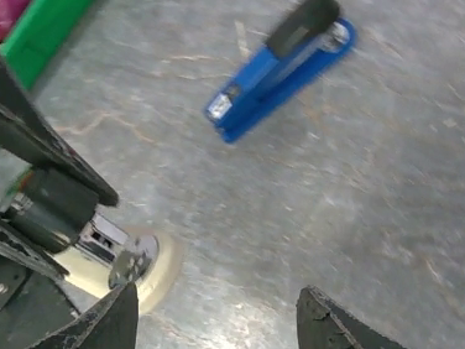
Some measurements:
The length of the blue stapler at pixel (313, 36) is what? Answer in m. Answer in JSON.
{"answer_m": 0.139}
